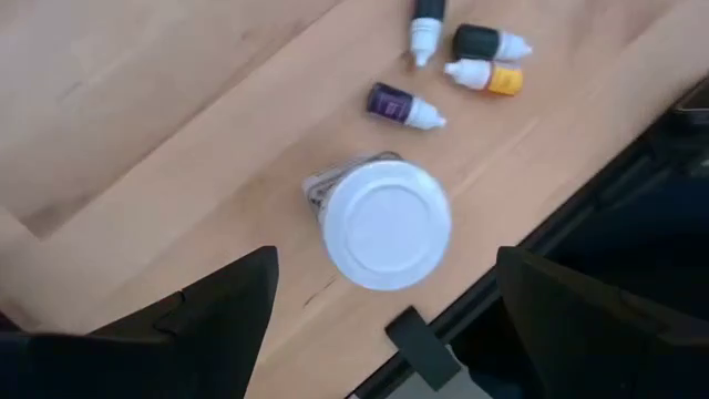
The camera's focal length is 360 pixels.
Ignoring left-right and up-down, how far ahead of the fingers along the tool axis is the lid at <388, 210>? The lid at <388, 210> is 2.1 cm ahead.
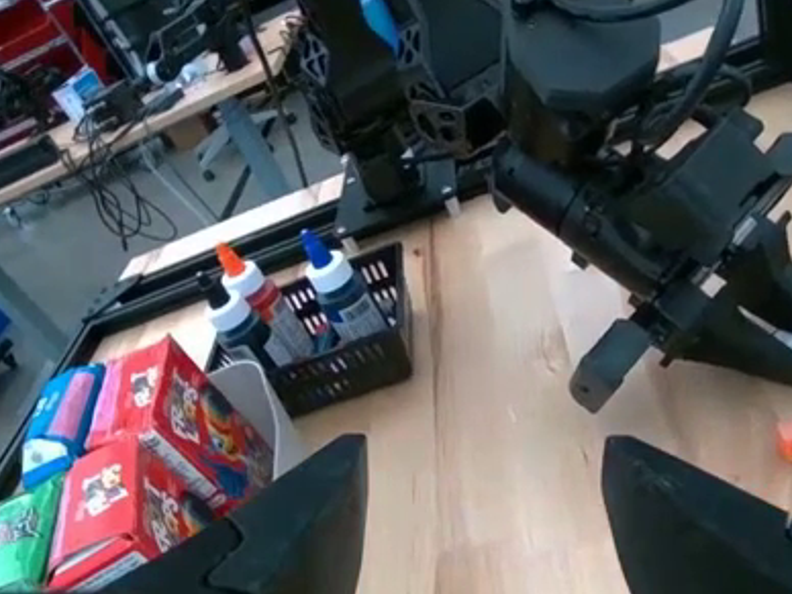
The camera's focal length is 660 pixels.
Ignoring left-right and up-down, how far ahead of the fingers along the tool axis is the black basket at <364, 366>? The black basket at <364, 366> is 32.4 cm ahead.
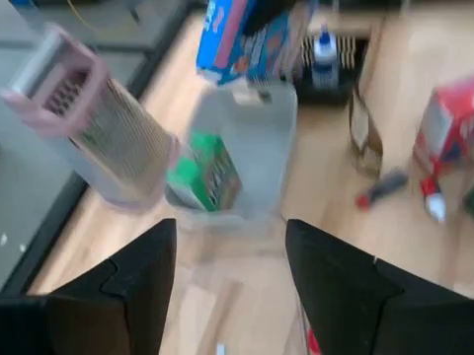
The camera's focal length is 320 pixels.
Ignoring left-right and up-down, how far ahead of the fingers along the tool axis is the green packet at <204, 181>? The green packet at <204, 181> is 24.8 cm ahead.
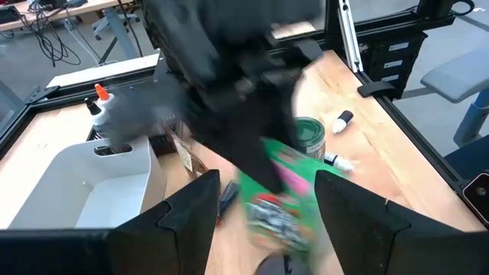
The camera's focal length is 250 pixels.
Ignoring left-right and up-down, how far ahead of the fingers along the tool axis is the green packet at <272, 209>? The green packet at <272, 209> is 6.9 cm ahead.
